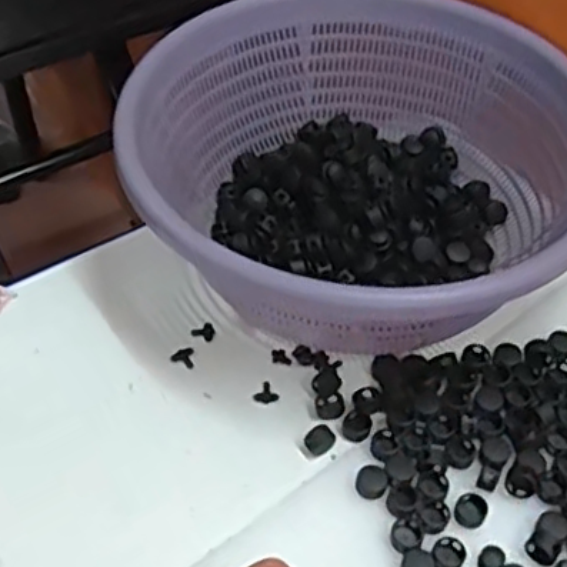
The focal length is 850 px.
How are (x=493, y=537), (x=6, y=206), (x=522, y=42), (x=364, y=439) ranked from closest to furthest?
(x=493, y=537) → (x=364, y=439) → (x=522, y=42) → (x=6, y=206)

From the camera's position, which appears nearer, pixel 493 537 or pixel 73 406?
pixel 493 537

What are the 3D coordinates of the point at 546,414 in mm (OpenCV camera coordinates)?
(151, 75, 482)

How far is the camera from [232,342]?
0.541m

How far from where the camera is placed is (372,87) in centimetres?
65.0

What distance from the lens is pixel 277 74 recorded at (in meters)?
0.633

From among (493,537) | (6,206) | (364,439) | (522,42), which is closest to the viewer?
(493,537)

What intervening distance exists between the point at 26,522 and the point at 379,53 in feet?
1.322

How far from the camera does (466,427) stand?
478 mm

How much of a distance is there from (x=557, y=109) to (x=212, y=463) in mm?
312

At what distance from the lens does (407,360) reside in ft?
1.710

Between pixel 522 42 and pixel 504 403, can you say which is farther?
pixel 522 42

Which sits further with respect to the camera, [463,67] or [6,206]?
[6,206]

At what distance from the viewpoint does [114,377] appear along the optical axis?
20.54 inches

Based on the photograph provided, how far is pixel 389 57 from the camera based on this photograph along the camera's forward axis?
0.634 meters

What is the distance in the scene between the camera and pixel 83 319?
21.63 inches

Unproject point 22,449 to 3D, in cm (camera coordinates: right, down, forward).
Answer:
(-14.9, 9.5, 48.7)

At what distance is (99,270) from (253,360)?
5.02 inches

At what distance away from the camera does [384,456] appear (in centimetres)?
46.9

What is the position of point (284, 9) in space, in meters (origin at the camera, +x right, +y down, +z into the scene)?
(0.001, -0.191, 0.613)

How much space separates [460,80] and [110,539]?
0.395 meters

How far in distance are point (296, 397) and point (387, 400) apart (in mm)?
55

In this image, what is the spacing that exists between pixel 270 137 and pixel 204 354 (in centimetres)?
19.3
